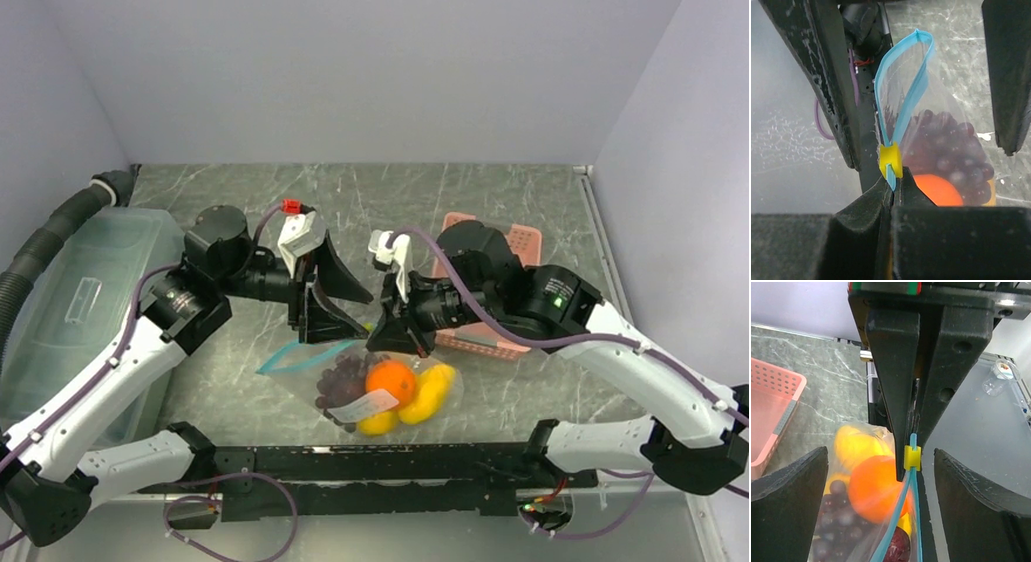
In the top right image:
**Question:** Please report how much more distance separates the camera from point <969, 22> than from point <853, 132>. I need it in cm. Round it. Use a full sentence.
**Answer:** Relative to the camera, point <969, 22> is deeper than point <853, 132> by 37 cm.

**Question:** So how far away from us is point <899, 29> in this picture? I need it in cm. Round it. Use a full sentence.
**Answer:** The distance between the camera and point <899, 29> comes out to 52 cm.

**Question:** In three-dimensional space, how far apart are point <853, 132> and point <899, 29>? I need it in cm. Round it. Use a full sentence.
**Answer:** The segment joining point <853, 132> and point <899, 29> has a length of 48 cm.

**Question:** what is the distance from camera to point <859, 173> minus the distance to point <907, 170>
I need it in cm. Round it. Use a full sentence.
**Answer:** Subtracting the depth of point <907, 170> from that of point <859, 173> gives 37 cm.

